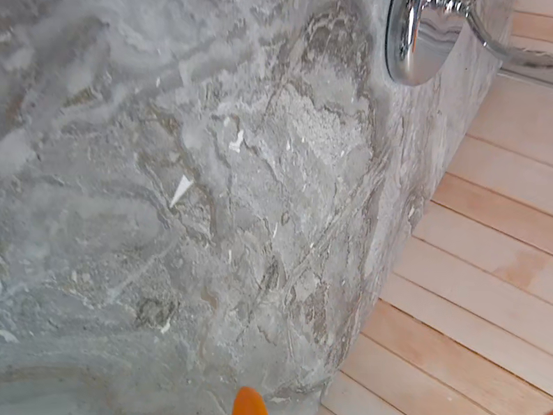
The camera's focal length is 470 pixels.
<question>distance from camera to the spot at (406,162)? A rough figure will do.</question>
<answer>About 59cm from the camera.</answer>
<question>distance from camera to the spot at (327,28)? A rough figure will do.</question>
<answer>About 33cm from the camera.</answer>
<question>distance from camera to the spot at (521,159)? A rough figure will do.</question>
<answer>About 81cm from the camera.</answer>
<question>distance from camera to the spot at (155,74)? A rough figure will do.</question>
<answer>About 23cm from the camera.</answer>
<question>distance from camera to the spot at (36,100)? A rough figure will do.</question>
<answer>About 18cm from the camera.</answer>
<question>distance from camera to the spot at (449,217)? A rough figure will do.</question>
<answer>About 82cm from the camera.</answer>
